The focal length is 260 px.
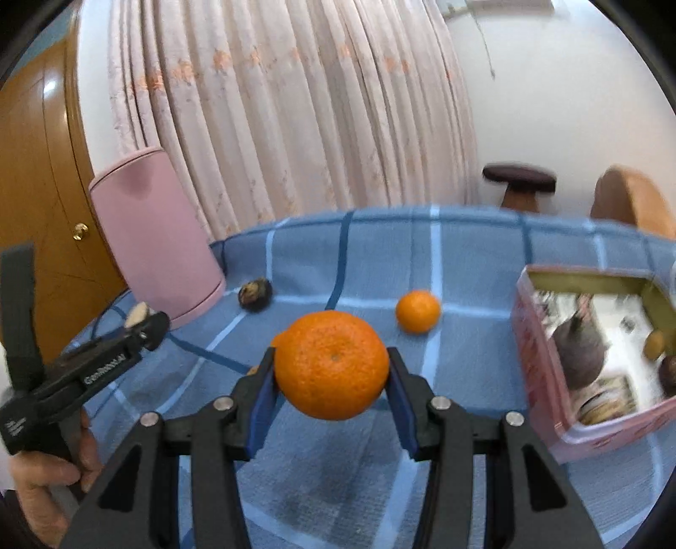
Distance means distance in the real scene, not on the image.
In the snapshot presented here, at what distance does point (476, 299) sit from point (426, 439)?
7.69 inches

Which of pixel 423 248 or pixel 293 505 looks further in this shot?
pixel 423 248

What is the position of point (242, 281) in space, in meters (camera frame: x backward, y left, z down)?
(-0.362, 0.127, -0.011)

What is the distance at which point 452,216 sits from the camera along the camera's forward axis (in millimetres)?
255

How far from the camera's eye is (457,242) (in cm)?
24.5

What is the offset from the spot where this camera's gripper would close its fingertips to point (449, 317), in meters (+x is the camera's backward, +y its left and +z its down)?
(-0.084, -0.106, -0.011)

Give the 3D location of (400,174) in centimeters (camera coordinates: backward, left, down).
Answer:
(-139.9, -42.0, -68.7)

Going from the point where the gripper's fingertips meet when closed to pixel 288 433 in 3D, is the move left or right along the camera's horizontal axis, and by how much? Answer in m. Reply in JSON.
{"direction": "left", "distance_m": 0.029}

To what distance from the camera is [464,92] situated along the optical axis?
153.4 centimetres

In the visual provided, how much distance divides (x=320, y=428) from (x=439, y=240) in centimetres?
21.2

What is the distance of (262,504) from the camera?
0.111 meters

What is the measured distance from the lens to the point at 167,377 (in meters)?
0.221

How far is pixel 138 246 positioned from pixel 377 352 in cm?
29.8

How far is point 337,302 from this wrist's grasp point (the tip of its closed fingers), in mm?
140

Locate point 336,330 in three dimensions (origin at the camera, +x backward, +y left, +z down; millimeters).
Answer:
(-99, -3, 16)

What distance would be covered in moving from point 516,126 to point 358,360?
8.441 feet

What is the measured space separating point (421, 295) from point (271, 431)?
157 millimetres

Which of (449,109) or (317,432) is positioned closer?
(317,432)

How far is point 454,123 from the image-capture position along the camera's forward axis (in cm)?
158.6

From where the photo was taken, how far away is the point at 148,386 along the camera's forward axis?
21.3 cm

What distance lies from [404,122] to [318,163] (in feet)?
2.351

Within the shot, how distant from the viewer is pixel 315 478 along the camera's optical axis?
0.413 ft

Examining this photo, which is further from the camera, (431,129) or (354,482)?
(431,129)

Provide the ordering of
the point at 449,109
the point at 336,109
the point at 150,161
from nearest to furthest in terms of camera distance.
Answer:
1. the point at 150,161
2. the point at 336,109
3. the point at 449,109

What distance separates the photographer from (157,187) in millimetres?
240

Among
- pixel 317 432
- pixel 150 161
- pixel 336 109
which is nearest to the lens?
pixel 317 432

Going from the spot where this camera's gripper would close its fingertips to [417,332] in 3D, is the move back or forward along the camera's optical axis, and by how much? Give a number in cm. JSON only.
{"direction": "forward", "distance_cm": 7.6}
